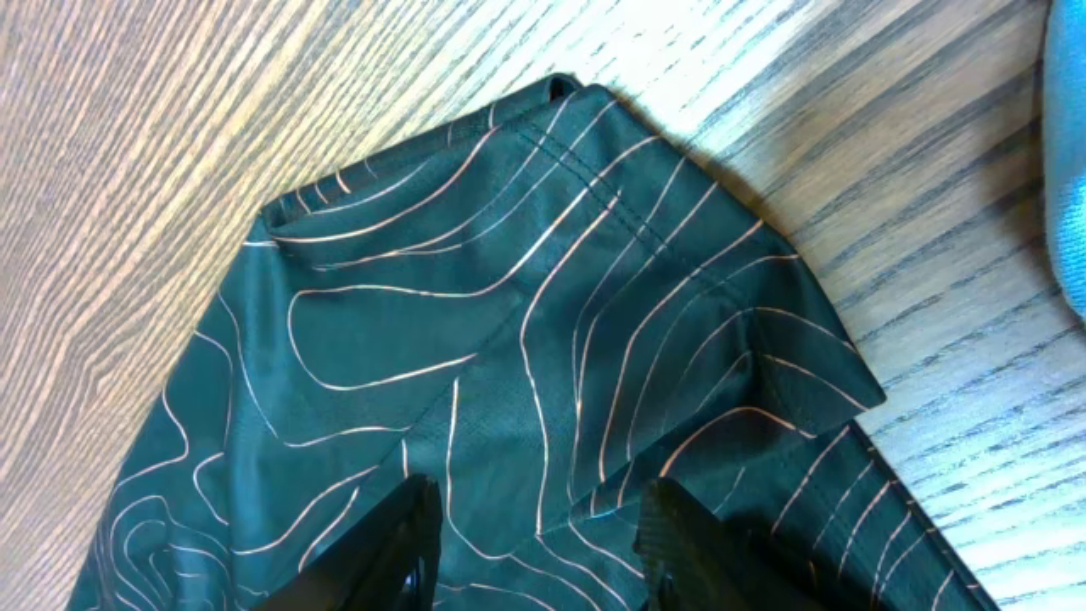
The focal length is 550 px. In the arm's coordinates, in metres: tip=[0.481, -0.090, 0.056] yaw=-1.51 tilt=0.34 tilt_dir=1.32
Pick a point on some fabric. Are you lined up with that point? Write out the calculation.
Fabric: pixel (515, 319)
Where the gripper would land: (605, 372)
Offset right in the picture ≈ -0.025 m
Offset up in the picture ≈ 0.011 m
Picture right, in the arm's axes = (cos(yaw), sin(yaw)) = (cos(-1.51), sin(-1.51)) = (0.061, -0.998)
Picture up, in the arm's axes = (-sin(yaw), cos(yaw)) = (0.998, 0.061)
Move = offset right · picture right + offset up · picture up = -0.025 · (0.061, -0.998) + 0.011 · (0.998, 0.061) = (0.009, 0.026) m
Goal = tip + move = (0.481, -0.090) + (0.009, 0.026) = (0.490, -0.064) m
Distance to move = √(0.009² + 0.026²) = 0.028 m
Lined up (within 0.02 m)? 0.028 ≥ 0.02, so no
